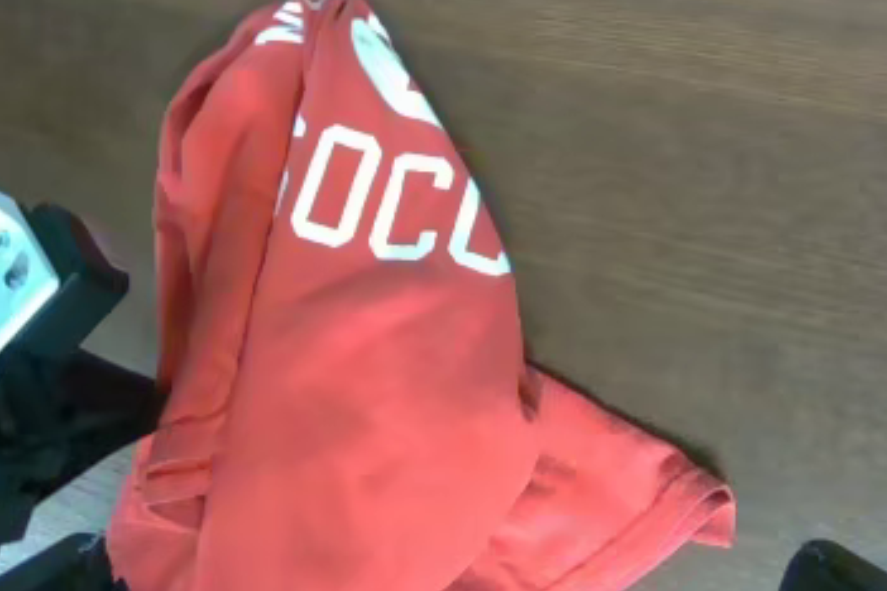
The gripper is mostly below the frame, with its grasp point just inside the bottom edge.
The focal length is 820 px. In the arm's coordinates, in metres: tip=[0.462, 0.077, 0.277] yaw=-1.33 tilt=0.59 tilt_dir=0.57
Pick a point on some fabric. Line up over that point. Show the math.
Fabric: pixel (390, 506)
Spot straight below the gripper: (581, 438)
Gap right in the picture: about -0.081 m
Gap up in the picture: about -0.029 m
Picture right, in the arm's axes = (cos(yaw), sin(yaw)) = (cos(-1.33), sin(-1.33)) = (0.238, -0.971)
Picture up, in the arm's axes = (-sin(yaw), cos(yaw)) = (0.971, 0.238)
Move = gap right * picture right + gap up * picture up = -0.081 * (0.238, -0.971) + (-0.029) * (0.971, 0.238) = (-0.047, 0.072) m
Target = tip + move = (0.462, 0.077) + (-0.047, 0.072) = (0.415, 0.149) m
Distance to move = sqrt((-0.047)^2 + 0.072^2) = 0.086 m
Lined up already (within 0.02 m)? 0.086 >= 0.02, so no
